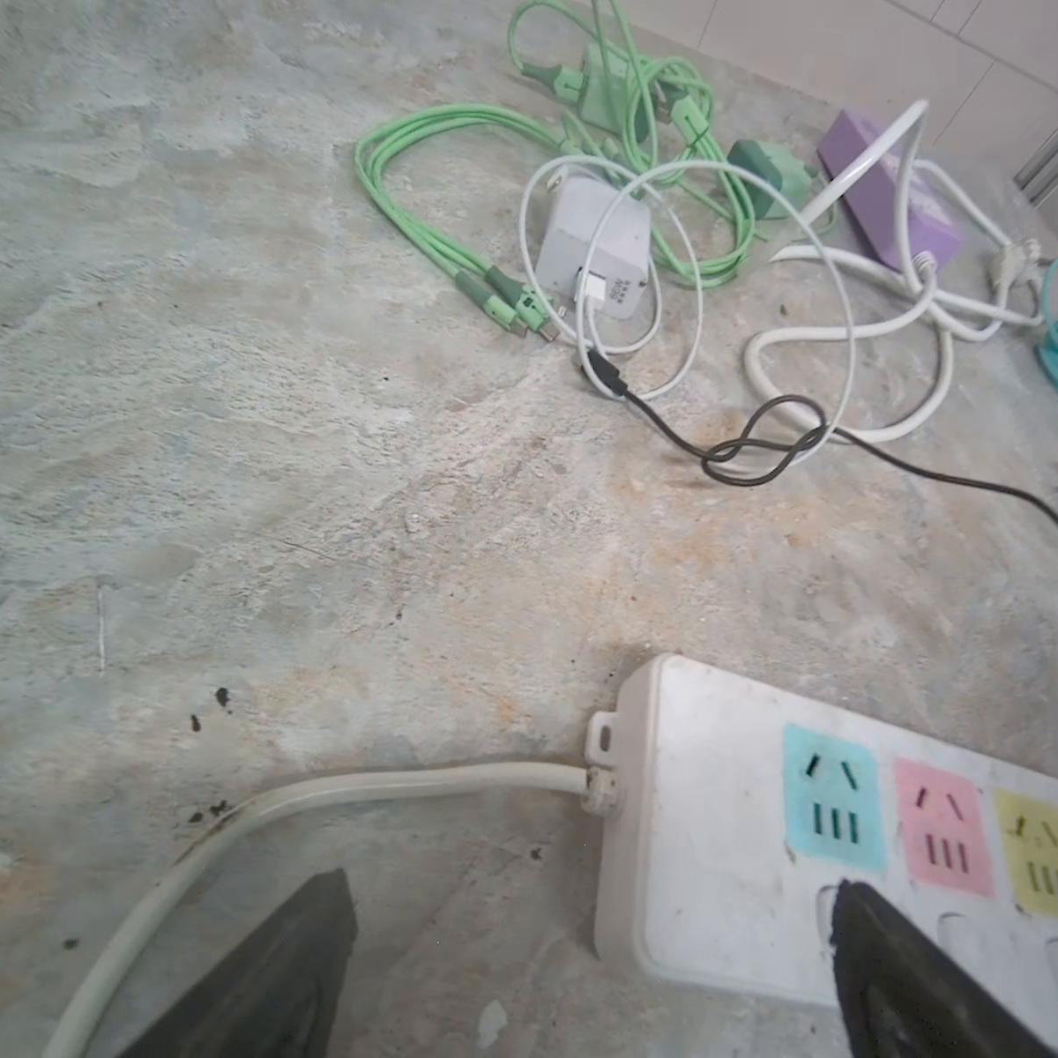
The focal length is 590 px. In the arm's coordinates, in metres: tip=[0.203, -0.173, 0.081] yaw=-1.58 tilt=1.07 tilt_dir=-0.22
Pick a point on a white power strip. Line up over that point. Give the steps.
White power strip: pixel (780, 795)
Spot straight below the gripper: (475, 932)
Error right in the image ≈ 0.078 m
Error up in the image ≈ 0.031 m
Image right, in the arm's axes = (cos(yaw), sin(yaw)) = (cos(-1.58), sin(-1.58)) = (-0.009, -1.000)
Image up, in the arm's axes = (-sin(yaw), cos(yaw)) = (1.000, -0.009)
Move = error right · image right + error up · image up = 0.078 · (-0.009, -1.000) + 0.031 · (1.000, -0.009) = (0.030, -0.078) m
New position = tip + move = (0.203, -0.173) + (0.030, -0.078) = (0.233, -0.251) m
Distance to move = √(0.030² + (-0.078)²) = 0.084 m
Lined up to begin with (within 0.02 m)? 0.084 ≥ 0.02, so no
